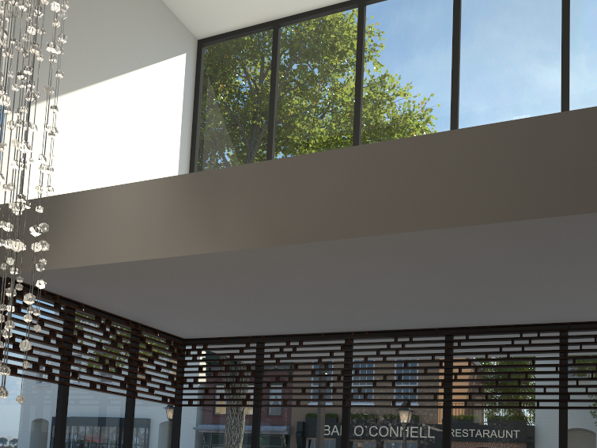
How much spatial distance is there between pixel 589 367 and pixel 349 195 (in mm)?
2638

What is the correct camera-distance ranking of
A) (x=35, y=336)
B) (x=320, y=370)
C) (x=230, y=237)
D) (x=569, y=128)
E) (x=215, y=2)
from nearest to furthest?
(x=569, y=128)
(x=230, y=237)
(x=35, y=336)
(x=320, y=370)
(x=215, y=2)

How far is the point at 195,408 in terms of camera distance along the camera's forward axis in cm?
630

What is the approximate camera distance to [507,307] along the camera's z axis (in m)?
4.84

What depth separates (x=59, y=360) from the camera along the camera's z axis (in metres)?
4.94

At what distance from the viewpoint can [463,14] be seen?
21.4ft

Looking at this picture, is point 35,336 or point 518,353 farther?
point 518,353

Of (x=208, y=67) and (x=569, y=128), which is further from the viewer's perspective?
(x=208, y=67)

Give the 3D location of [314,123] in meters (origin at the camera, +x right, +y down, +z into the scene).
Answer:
(0.14, -0.90, 6.80)

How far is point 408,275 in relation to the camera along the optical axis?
4.21 meters

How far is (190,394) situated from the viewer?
247 inches

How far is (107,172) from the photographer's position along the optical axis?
5.98 metres

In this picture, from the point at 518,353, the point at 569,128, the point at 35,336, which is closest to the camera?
the point at 569,128

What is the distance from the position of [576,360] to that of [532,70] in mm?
2418

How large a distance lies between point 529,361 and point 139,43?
4.41 meters

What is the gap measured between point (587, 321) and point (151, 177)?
3.97m

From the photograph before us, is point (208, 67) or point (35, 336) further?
point (208, 67)

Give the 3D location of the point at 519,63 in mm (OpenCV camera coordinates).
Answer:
(1809, -1262, 6164)

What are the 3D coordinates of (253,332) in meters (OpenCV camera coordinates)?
(-0.40, 0.95, 6.06)

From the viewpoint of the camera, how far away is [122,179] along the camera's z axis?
20.2 feet

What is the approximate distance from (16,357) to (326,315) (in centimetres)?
229

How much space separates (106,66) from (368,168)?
10.9 feet

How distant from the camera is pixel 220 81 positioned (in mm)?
7432
